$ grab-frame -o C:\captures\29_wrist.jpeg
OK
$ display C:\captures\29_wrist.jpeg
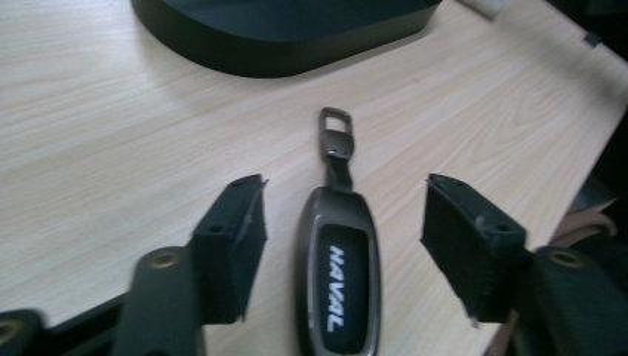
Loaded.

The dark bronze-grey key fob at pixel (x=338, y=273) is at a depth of 138 mm.
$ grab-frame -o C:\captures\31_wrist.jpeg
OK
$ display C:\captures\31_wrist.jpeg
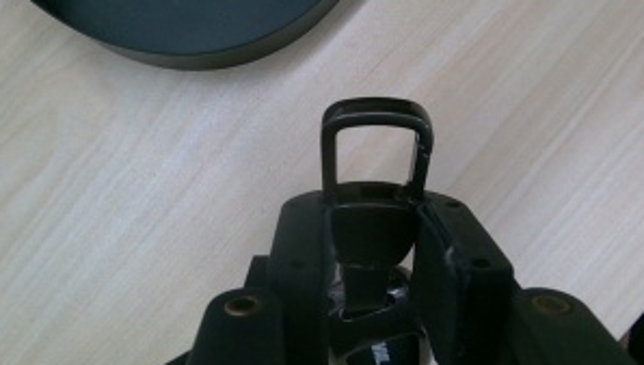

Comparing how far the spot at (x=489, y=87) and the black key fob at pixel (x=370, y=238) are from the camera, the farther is the spot at (x=489, y=87).
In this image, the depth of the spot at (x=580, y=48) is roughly 204 mm.
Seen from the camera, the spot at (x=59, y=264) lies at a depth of 193 mm.
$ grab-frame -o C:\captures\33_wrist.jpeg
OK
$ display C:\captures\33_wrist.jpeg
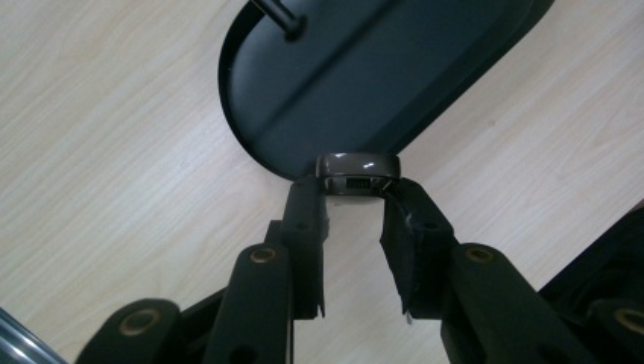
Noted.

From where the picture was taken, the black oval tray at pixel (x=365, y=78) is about 268 mm away.
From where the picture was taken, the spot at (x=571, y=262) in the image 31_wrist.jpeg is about 207 mm away.
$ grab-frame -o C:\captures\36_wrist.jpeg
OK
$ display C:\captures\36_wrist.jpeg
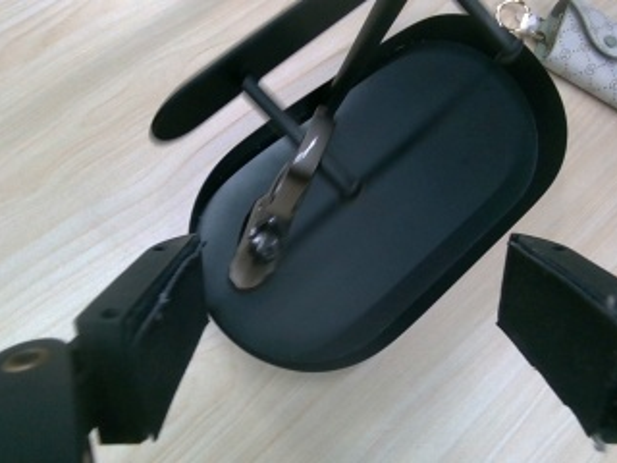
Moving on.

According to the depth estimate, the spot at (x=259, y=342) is 264 mm from the camera.
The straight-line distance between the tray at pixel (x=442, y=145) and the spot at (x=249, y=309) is 184 mm.
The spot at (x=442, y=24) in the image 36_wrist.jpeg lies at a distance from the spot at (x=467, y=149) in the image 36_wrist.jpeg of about 96 mm.
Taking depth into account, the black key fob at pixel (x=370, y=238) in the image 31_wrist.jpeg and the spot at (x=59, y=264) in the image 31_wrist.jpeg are 158 mm apart.
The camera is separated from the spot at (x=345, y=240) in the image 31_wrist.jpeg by 92 mm.
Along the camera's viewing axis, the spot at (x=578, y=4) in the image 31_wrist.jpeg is 203 mm out.
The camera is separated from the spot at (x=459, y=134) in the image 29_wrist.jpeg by 243 mm.
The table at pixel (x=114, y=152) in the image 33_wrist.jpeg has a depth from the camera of 260 mm.
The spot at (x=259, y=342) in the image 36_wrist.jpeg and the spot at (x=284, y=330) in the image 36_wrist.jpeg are 17 mm apart.
